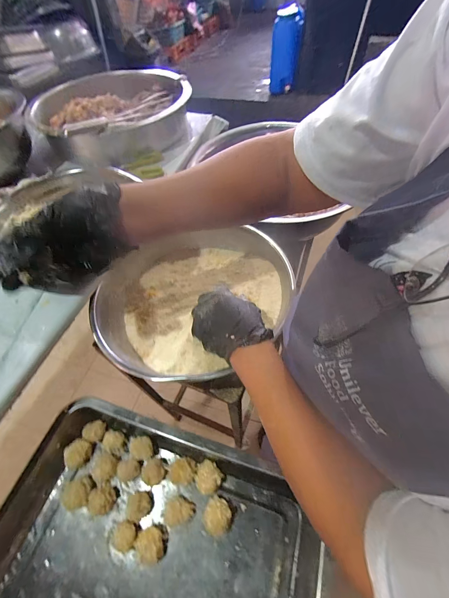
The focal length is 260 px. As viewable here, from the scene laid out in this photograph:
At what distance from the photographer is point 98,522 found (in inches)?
13.64

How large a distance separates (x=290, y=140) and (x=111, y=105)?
1.715 ft

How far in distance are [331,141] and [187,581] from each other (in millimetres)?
503

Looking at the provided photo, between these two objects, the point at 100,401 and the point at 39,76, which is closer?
the point at 100,401

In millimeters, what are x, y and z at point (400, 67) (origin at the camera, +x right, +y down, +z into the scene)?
(121, -159, 178)

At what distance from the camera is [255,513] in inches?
13.39

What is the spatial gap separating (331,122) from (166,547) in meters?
0.505

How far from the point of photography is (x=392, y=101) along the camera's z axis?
18.5 cm

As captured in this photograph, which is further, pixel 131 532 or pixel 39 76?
pixel 39 76

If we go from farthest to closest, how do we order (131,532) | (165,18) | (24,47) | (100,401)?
(165,18)
(24,47)
(100,401)
(131,532)

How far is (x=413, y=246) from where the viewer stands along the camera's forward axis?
0.182 m

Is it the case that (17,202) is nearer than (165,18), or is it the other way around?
(17,202)

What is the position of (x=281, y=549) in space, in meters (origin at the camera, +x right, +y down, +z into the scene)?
(0.071, 0.311, 0.321)

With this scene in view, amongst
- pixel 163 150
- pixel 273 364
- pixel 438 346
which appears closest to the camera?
pixel 438 346

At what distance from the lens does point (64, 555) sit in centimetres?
32.9

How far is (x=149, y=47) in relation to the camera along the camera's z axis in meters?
1.801

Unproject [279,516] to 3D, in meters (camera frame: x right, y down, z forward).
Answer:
(0.071, 0.282, 0.336)

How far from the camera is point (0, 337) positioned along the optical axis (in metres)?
0.336

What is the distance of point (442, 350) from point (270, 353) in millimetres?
175

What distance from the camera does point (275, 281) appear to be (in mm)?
443

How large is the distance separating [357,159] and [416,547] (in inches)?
11.15

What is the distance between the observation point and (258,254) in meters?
0.495

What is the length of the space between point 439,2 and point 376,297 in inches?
7.40
